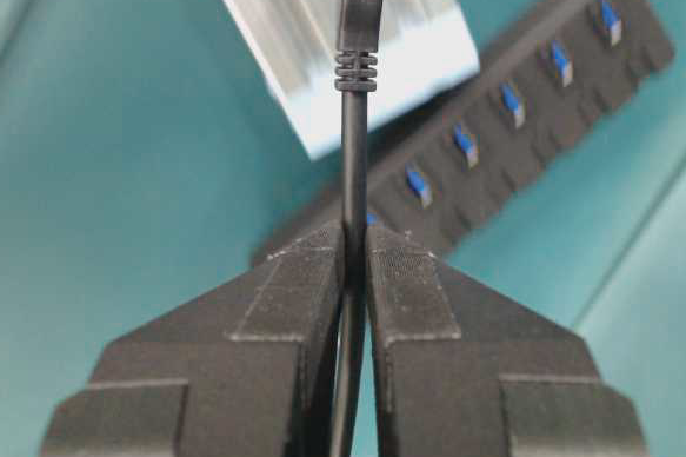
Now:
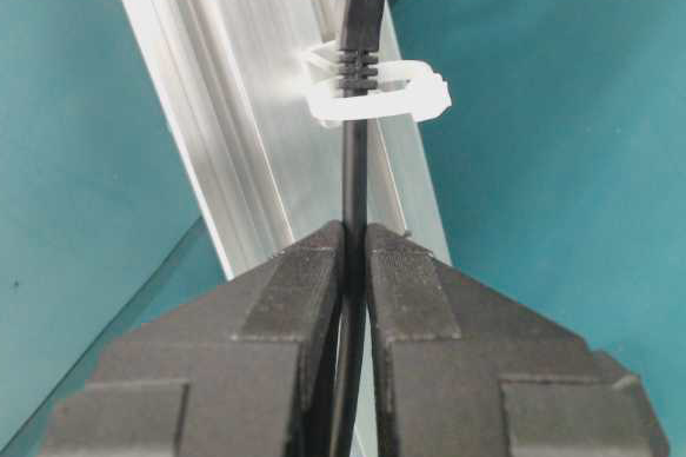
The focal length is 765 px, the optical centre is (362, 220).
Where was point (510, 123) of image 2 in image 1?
out of view
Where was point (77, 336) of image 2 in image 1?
out of view
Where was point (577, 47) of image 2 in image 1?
out of view
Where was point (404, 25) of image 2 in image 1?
out of view
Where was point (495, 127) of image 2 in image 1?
out of view
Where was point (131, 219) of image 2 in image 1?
out of view
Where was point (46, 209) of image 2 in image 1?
out of view
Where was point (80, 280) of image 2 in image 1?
out of view
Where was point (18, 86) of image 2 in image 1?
out of view
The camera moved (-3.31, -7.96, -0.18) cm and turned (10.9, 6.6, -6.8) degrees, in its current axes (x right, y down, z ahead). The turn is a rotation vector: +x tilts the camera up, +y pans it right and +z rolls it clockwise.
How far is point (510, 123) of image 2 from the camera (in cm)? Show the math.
In image 1: out of view, so can't triangulate
Depth by eye ≈ 24.3 cm
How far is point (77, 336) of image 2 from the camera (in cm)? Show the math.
In image 1: out of view, so can't triangulate
Depth by eye ≈ 21.7 cm
